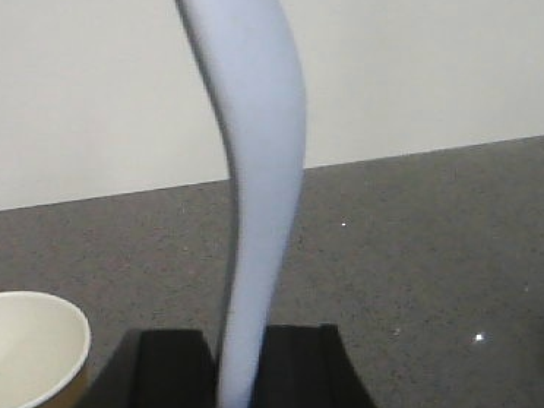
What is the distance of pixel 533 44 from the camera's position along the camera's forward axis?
0.789 m

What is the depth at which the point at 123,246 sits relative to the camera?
2.115 ft

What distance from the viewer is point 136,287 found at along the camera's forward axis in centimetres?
59.1

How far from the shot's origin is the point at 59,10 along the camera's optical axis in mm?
632

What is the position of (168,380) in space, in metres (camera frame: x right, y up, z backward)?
(-0.015, -0.025, -0.103)

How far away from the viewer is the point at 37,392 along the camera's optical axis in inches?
15.06

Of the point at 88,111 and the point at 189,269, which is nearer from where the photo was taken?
the point at 189,269

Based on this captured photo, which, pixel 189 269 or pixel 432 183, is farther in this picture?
pixel 432 183

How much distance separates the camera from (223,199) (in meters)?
0.720

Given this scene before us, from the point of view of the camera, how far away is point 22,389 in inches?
15.14

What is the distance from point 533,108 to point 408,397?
46.0 cm

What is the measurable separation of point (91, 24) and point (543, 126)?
516 mm

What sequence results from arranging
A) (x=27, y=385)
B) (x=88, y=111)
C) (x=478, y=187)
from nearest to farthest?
(x=27, y=385), (x=88, y=111), (x=478, y=187)

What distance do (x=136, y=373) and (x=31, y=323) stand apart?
294 millimetres

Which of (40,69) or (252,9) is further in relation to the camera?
(40,69)

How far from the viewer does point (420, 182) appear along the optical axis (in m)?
0.753

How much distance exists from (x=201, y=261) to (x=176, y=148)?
0.490 ft

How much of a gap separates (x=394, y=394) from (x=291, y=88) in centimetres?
42.5

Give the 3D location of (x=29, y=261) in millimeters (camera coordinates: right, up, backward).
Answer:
(-212, -50, -624)

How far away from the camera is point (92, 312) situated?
563 millimetres

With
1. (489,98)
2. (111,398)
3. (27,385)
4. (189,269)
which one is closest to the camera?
(111,398)

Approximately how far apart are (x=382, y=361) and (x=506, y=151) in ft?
1.271

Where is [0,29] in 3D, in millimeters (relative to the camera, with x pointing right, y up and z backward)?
(-238, 153, -625)
